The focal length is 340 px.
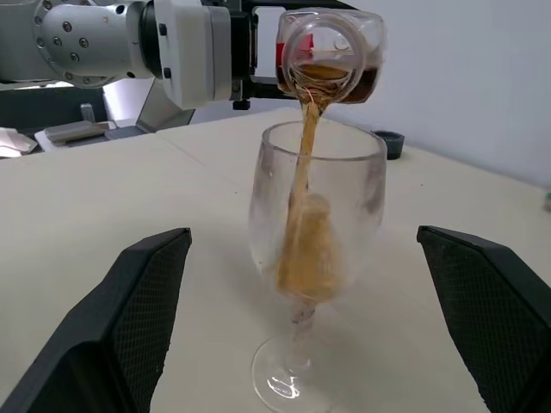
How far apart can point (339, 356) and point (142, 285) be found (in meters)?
0.24

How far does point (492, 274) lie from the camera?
0.07m

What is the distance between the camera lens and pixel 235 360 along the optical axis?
26.8 cm

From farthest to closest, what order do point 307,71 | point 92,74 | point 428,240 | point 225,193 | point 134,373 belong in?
point 225,193 → point 92,74 → point 307,71 → point 428,240 → point 134,373

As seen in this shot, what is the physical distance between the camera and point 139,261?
0.07 meters

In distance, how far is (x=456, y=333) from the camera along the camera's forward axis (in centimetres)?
8.3

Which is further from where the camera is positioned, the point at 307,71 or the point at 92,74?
the point at 92,74

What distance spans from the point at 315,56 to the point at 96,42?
0.15m

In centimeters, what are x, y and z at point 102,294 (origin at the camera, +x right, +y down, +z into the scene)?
(-3.2, 1.7, 6.5)

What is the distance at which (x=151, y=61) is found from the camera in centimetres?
21.8

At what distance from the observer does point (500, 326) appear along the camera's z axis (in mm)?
67

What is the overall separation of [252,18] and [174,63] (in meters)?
0.05

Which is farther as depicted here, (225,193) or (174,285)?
(225,193)

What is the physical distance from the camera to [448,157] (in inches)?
26.32

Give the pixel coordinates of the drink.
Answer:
(303, 172)

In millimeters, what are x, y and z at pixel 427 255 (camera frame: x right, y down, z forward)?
(46, 15, 100)

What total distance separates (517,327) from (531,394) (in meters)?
0.01

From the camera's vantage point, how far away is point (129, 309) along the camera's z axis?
0.06 metres
